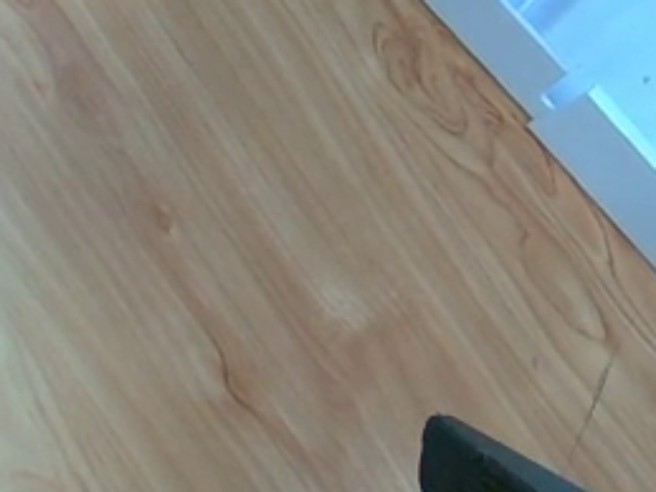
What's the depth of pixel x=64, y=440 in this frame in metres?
Approximately 0.304 m.
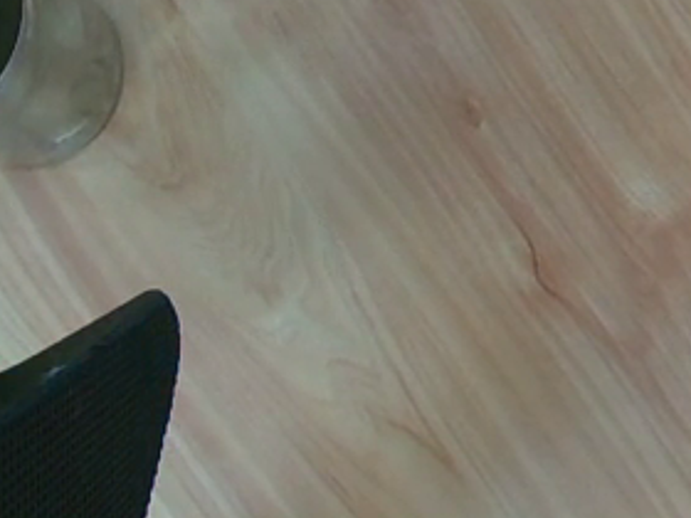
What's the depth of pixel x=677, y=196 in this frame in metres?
Approximately 0.315 m.
